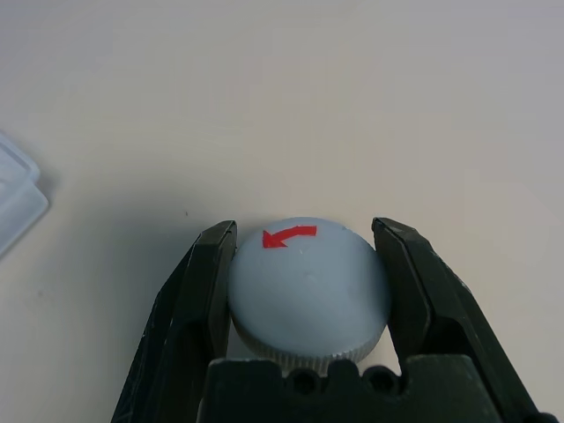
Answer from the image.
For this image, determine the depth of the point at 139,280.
148 mm.
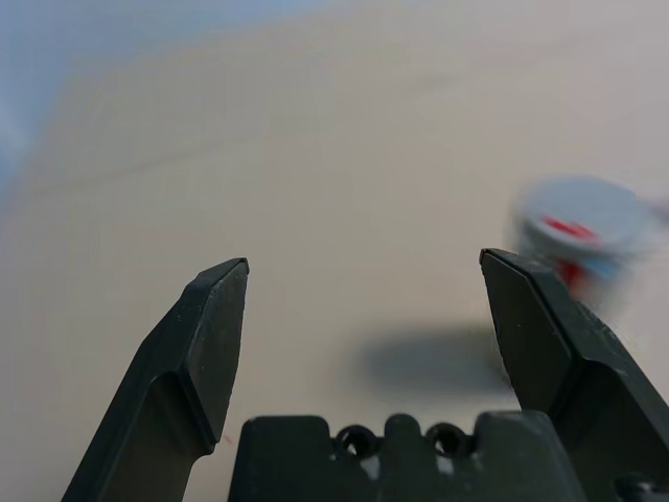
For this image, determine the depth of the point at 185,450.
86 mm.
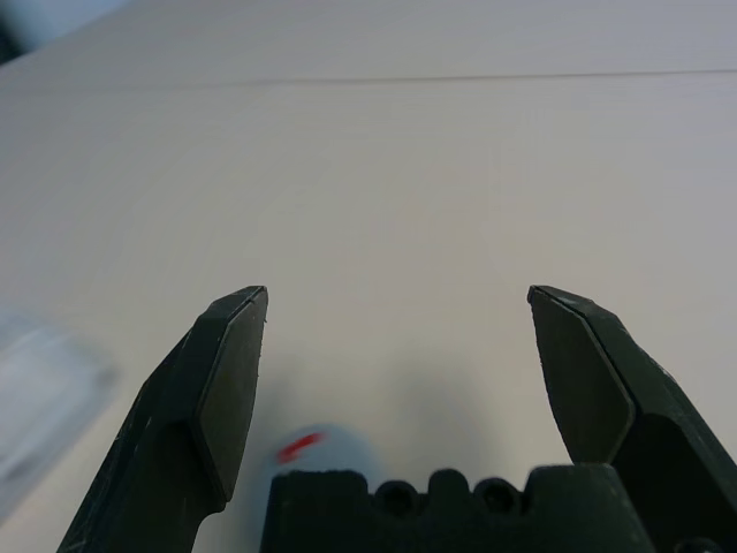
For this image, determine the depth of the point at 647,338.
201 mm.
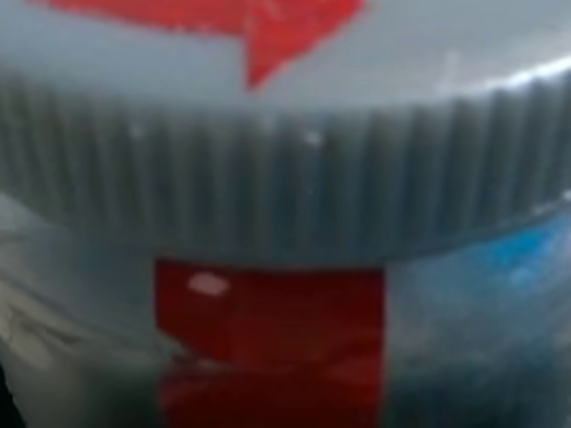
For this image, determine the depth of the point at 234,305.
61 mm.
